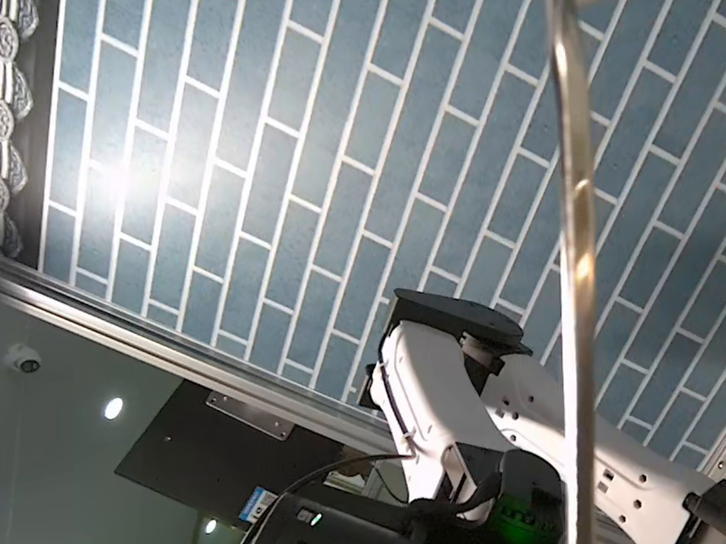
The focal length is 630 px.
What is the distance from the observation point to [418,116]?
704 millimetres

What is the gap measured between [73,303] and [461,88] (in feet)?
1.713

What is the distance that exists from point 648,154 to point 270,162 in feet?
1.337

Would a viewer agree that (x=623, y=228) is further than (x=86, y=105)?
No

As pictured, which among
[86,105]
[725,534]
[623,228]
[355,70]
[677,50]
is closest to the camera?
[725,534]

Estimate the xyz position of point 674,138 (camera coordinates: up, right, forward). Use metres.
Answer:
(0.133, 0.319, 0.617)

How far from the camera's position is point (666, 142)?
0.621 m

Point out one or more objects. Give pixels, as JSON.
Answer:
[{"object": "handle", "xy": [578, 266]}]

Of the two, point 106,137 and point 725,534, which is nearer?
point 725,534

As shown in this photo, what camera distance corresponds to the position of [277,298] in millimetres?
827

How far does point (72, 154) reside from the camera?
2.756 feet

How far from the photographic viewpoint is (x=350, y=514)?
8.77 inches

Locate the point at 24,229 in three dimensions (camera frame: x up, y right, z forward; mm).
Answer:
(35, -362, 895)

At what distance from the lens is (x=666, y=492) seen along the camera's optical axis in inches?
15.63

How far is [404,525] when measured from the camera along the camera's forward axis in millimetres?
229

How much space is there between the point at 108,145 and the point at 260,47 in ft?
0.673

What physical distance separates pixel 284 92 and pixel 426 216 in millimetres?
181

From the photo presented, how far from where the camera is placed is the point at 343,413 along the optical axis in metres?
0.844
